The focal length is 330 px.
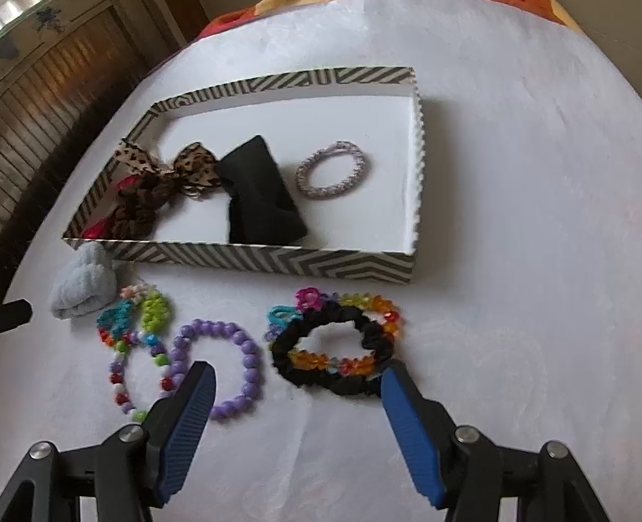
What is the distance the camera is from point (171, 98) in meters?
0.36

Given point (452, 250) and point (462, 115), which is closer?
point (452, 250)

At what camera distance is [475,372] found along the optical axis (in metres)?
0.17

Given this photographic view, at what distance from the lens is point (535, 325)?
6.83 inches

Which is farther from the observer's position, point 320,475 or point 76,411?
point 76,411

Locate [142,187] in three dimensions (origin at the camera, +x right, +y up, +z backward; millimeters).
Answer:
(-172, 75, -282)

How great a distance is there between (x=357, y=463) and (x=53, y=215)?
487 millimetres

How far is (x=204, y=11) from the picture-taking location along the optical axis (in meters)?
0.67

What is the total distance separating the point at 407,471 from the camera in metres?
0.15

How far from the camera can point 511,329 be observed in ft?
0.58

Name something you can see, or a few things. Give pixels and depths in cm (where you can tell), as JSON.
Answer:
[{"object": "white round table", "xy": [551, 238], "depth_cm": 20.0}, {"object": "light blue fuzzy band", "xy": [82, 282]}, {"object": "pale bracelet", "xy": [331, 170]}, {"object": "striped box", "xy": [256, 260], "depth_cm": 21.2}, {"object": "black band", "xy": [262, 200]}, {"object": "purple bead bracelet", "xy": [224, 367]}]

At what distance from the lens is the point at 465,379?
0.551 ft

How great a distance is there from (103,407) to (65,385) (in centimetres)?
6.2

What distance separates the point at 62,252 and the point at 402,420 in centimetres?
40.3

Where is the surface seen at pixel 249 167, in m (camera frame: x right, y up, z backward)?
(-0.052, 0.070, -0.234)

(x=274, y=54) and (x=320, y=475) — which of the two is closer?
(x=320, y=475)

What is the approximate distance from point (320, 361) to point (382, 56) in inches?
13.75

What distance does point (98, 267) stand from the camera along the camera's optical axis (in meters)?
0.22
